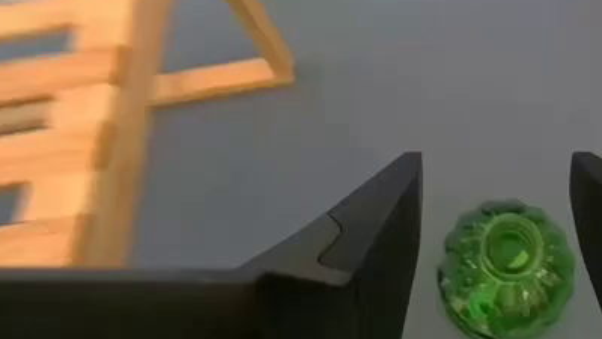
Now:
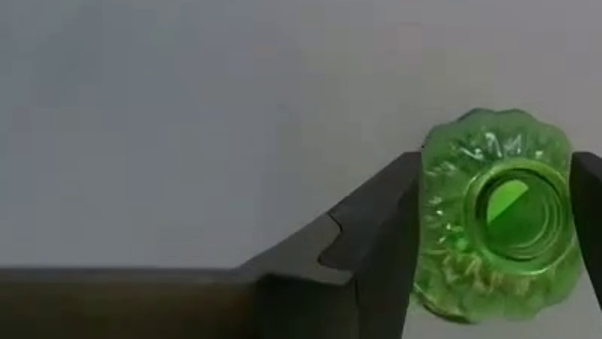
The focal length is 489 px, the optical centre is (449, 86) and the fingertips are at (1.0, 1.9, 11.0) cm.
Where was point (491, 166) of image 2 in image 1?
[492, 218]
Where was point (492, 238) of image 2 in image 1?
[498, 264]
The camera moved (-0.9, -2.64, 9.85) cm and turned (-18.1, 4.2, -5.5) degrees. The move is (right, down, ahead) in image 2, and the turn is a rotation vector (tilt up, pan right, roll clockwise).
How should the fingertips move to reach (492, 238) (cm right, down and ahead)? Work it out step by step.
Match in image 1: (498, 264)
Lens distortion: small
Corrected for the turn = (498, 264) rotated by (18.1, -4.2, 5.5) degrees = (451, 104)
Disparity in y = 104 - 238 = -134 px
Pixels from centre = 104 - 86 = 18 px
Depth = (focal length · move down - pixels from centre · move ahead) / disparity = (489 · (-2.64) - 18 · 9.85) / (-134) = (-1290.96 - 177.3) / (-134) = -1468.26 / (-134) = 11.0 cm
Right of the camera = (x - centre x) · depth / focal length = (492 - 449) · 11.0 / 489 = 1.0 cm
Down from the camera = (y - centre y) · depth / focal length = (238 - 86) · 11.0 / 489 = 3.4 cm
From the fingertips = (right, down, depth) - fingertips = (1.0, 3.4, 11.0) - (1.0, 1.9, 11.0) = (0.0, 1.5, 0.0) cm
If I closed now, would that point be between the fingertips? maybe
